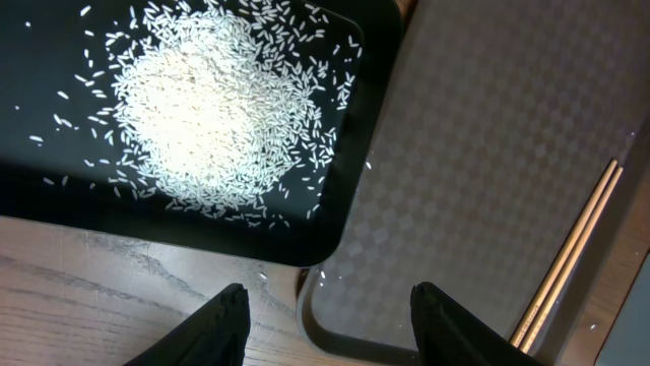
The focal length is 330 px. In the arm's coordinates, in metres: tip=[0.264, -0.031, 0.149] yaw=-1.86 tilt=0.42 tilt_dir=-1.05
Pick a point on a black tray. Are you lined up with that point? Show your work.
Black tray: at (42, 60)
Spot straight below the gripper: (263, 197)
Error right in the picture ≈ -0.128 m
Error up in the picture ≈ 0.089 m
Picture right, in the arm's axes = (cos(yaw), sin(yaw)) = (cos(-1.86), sin(-1.86)) = (-0.285, -0.958)
Picture up, in the arm's axes = (-sin(yaw), cos(yaw)) = (0.958, -0.285)
Move = error right * picture right + error up * picture up = -0.128 * (-0.285, -0.958) + 0.089 * (0.958, -0.285) = (0.122, 0.097) m
Target = tip + move = (0.264, -0.031) + (0.122, 0.097) = (0.386, 0.066) m
Distance to move = sqrt(0.122^2 + 0.097^2) = 0.156 m
Lined up (within 0.02 m)? 0.156 >= 0.02, so no
